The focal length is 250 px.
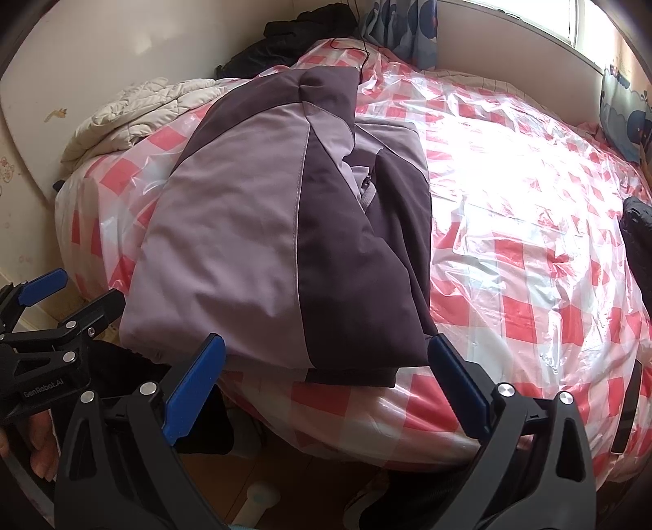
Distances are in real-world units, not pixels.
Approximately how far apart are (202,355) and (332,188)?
0.443ft

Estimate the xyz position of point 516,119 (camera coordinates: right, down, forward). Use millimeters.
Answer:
(603, -476, 517)

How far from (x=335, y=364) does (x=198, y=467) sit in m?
0.711

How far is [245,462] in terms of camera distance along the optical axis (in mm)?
505

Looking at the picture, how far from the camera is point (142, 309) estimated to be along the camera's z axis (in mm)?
158

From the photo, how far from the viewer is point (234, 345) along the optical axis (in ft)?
0.514

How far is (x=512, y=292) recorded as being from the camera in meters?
0.266

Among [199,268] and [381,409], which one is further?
[381,409]

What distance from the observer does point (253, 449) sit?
48.4cm

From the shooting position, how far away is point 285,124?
0.619ft

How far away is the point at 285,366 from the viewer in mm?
166

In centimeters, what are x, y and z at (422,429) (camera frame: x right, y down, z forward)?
(9.4, 15.4, 19.5)

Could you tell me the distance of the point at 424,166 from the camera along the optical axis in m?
0.274

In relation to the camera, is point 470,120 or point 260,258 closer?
point 260,258

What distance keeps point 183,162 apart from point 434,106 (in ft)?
2.195

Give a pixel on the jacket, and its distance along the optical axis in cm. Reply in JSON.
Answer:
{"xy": [277, 228], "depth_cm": 16.3}

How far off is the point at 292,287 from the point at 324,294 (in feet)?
0.066

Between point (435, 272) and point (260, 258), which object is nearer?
point (260, 258)

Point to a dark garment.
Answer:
[638, 228]
